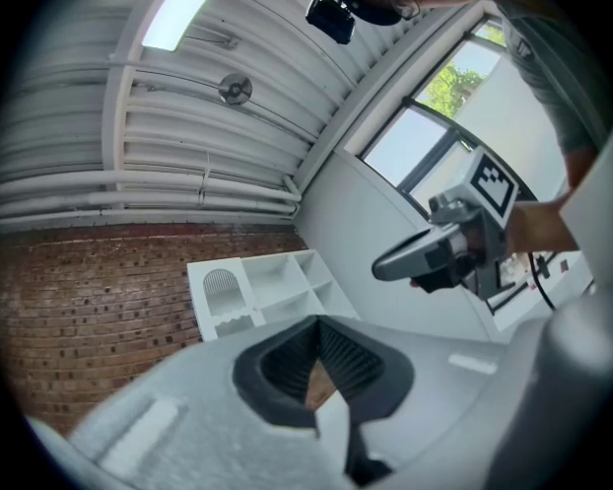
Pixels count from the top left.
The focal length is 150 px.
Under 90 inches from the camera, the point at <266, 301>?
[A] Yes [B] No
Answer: A
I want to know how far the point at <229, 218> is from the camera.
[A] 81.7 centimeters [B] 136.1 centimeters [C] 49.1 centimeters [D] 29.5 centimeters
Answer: B
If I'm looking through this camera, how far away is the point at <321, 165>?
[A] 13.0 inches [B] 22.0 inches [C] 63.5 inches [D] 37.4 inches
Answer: C
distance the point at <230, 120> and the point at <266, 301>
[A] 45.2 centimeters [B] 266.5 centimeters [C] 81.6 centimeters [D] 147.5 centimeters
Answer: D
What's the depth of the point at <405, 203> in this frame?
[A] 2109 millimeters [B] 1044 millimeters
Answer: B
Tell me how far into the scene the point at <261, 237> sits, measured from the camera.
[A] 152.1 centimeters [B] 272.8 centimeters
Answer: A
